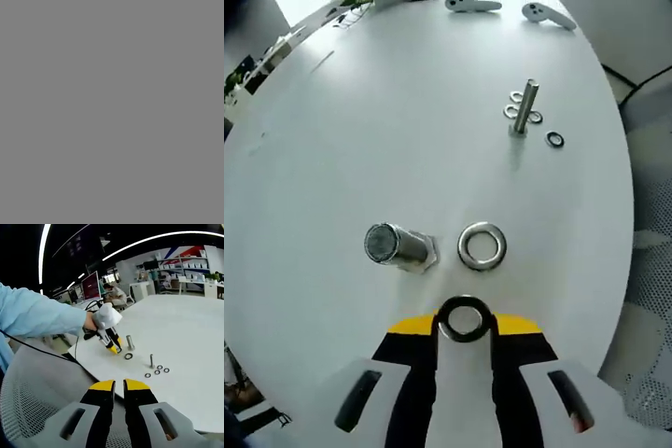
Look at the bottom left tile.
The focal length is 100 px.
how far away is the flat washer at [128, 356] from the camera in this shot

Its depth is about 39.4 centimeters.

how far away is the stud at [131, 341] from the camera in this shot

Its depth is about 39.7 centimeters.

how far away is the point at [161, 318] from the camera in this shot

Its depth is about 56.0 centimeters.

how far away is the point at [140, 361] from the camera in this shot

Its depth is about 34.5 centimeters.

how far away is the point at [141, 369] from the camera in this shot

Its depth is about 31.6 centimeters.

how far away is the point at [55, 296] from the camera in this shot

Its depth is about 449.7 centimeters.

